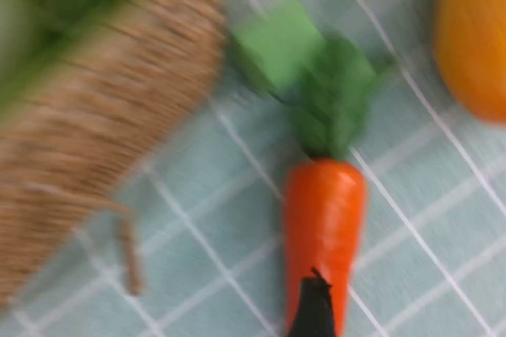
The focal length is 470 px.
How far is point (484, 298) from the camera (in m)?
0.255
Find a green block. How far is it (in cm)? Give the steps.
Position in the image: (278, 42)
Endpoints: (241, 71), (314, 24)
Size in the image = sqrt((314 - 241)^2 + (71 - 24)^2) = 87 px
Physical size ≈ 4.1 cm
Depth = focal length * physical size / size in the image = 470 * 4.1 / 87 = 22.1 cm
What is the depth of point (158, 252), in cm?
24.6
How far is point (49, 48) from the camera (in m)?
0.228
